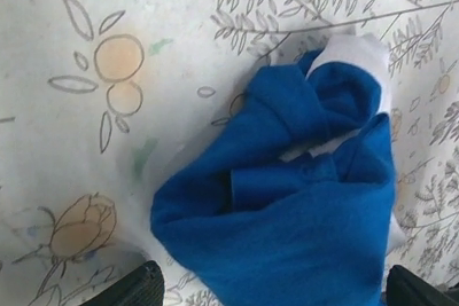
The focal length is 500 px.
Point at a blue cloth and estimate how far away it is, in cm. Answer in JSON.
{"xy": [272, 225], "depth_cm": 13.3}
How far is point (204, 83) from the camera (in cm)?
13.8
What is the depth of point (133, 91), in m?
0.123
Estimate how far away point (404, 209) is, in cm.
26.2
